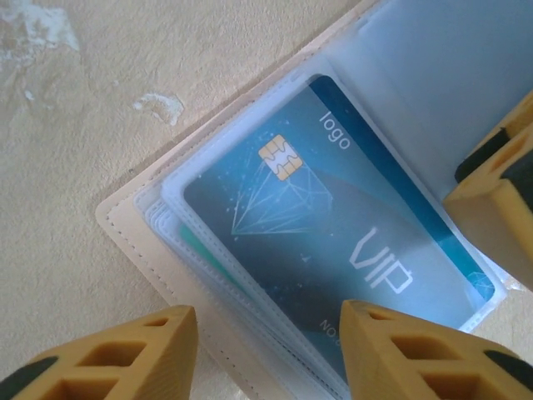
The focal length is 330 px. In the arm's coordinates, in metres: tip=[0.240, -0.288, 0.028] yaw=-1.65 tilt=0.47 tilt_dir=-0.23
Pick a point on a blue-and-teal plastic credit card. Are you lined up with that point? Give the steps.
Blue-and-teal plastic credit card: at (333, 226)
Spot straight below the gripper: (264, 309)
Gap right in the image ≈ 0.021 m
Gap up in the image ≈ 0.026 m
Image right, in the arm's axes = (cos(yaw), sin(yaw)) = (cos(-1.65), sin(-1.65)) = (-0.079, -0.997)
Image up, in the arm's axes = (-sin(yaw), cos(yaw)) = (0.997, -0.079)
Move = gap right * image right + gap up * image up = 0.021 * (-0.079, -0.997) + 0.026 * (0.997, -0.079) = (0.024, -0.023) m
New position = tip + move = (0.240, -0.288) + (0.024, -0.023) = (0.264, -0.311) m
Length of the move = sqrt(0.024^2 + (-0.023)^2) = 0.033 m
Lined up (within 0.02 m)? 0.033 >= 0.02, so no
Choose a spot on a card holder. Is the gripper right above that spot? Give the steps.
Card holder: at (126, 226)
Spot straight below the gripper: (264, 309)
Gap right in the image ≈ -0.044 m
Gap up in the image ≈ 0.025 m
Image right, in the arm's axes = (cos(yaw), sin(yaw)) = (cos(-1.65), sin(-1.65)) = (-0.079, -0.997)
Image up, in the arm's axes = (-sin(yaw), cos(yaw)) = (0.997, -0.079)
Move = gap right * image right + gap up * image up = -0.044 * (-0.079, -0.997) + 0.025 * (0.997, -0.079) = (0.028, 0.042) m
New position = tip + move = (0.240, -0.288) + (0.028, 0.042) = (0.268, -0.246) m
Length of the move = sqrt(0.028^2 + 0.042^2) = 0.050 m
Lined up (within 0.02 m)? 0.050 >= 0.02, so no
